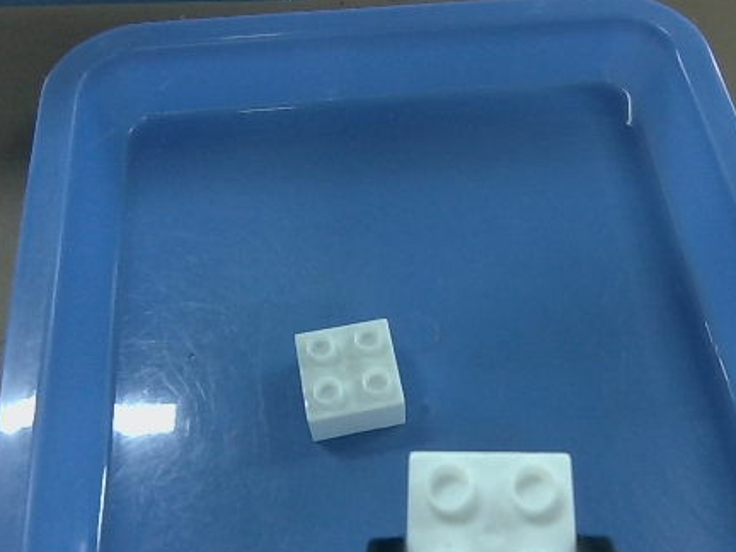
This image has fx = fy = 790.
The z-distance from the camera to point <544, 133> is 33.4 centimetres.
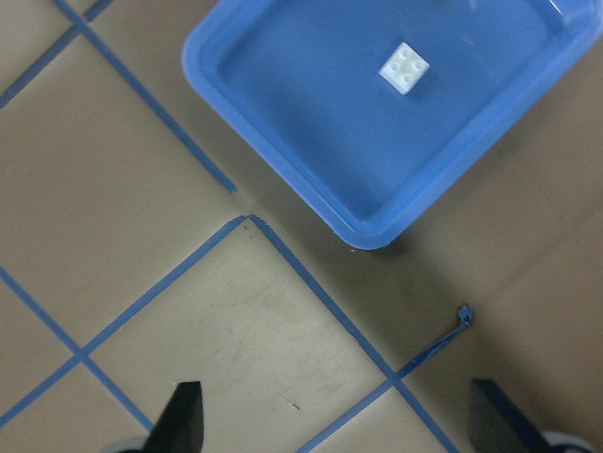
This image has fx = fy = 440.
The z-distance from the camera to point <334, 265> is 45.9 centimetres.
